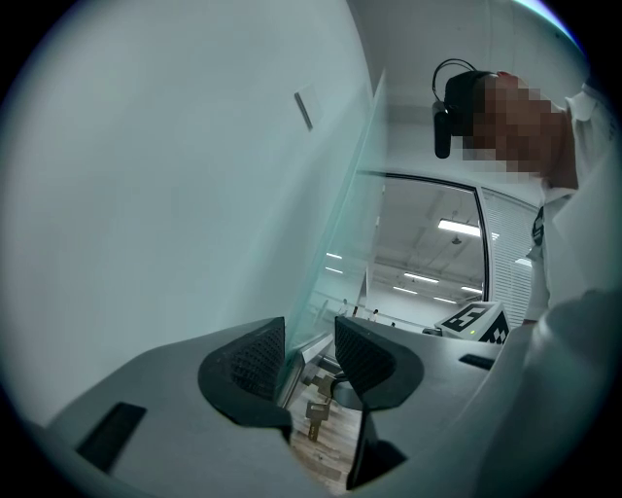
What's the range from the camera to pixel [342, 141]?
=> 38.5 centimeters
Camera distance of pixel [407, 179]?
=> 115.7 centimeters
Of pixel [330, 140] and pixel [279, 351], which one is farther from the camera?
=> pixel [330, 140]
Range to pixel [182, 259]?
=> 12.5 centimeters
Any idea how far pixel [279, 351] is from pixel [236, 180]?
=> 18.4 centimeters
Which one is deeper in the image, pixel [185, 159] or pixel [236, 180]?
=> pixel [236, 180]
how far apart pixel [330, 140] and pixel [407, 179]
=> 124.7 centimeters
